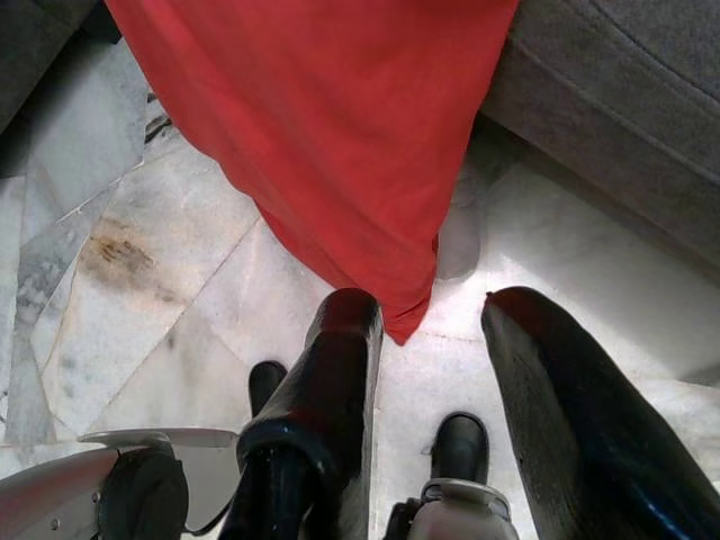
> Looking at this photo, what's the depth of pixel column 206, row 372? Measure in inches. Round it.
29 inches
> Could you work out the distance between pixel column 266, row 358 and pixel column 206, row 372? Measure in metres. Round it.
0.11 metres
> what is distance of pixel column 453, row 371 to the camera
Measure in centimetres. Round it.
63 centimetres
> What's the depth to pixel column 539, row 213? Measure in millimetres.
633 millimetres
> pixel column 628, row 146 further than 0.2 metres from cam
Yes
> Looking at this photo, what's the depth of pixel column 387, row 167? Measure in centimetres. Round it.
28 centimetres
